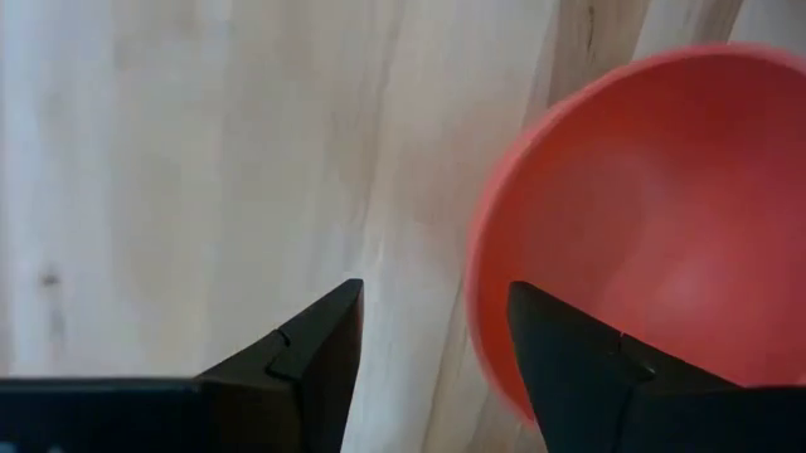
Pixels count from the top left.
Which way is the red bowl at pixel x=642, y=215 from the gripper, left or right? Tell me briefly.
The answer is right.
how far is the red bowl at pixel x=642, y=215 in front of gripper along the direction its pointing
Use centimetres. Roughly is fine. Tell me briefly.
About 10 cm, forward only.
